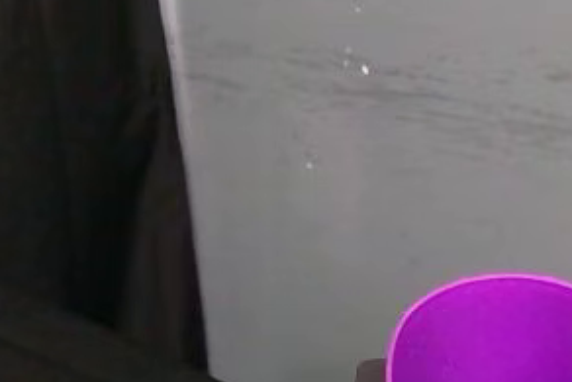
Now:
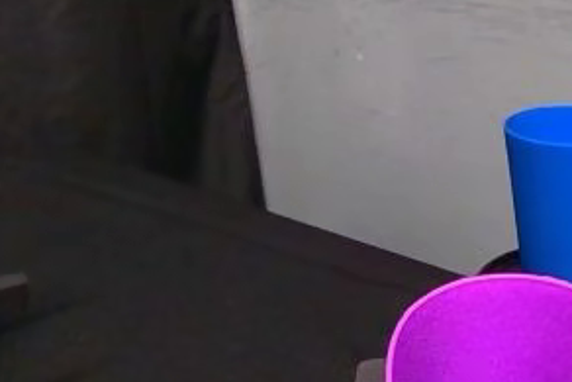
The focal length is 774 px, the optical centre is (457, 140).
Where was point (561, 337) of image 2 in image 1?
moved
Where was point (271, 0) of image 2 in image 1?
[216, 100]
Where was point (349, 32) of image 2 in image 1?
[299, 138]
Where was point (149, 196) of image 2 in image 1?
[40, 339]
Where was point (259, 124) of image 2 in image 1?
[200, 234]
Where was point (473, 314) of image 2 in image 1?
moved
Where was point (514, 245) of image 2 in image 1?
out of view
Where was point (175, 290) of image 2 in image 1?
out of view
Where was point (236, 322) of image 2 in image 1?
out of view
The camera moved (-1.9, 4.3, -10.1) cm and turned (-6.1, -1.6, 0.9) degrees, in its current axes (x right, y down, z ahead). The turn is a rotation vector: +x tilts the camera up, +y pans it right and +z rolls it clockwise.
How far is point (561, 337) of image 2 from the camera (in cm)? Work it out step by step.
Same point in image 1: it moved, so can't triangulate
Depth by eye: about 17.2 cm
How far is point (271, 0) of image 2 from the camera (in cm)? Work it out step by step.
Same point in image 1: (216, 100)
Lens distortion: small
With the camera's turn undone = (216, 100) rotated by (6.1, 1.6, -0.9) degrees = (236, 21)
Shift in x = 236 - 271 = -35 px
Pixels from centre = 236 - 457 = -221 px
Depth = (focal length * move right - pixels from centre * move ahead) / shift = (774 * (-1.9) - (-221) * (-10.1)) / (-35) = (-1470.6 - 2232.1) / (-35) = -3702.7 / (-35) = 105.8 cm
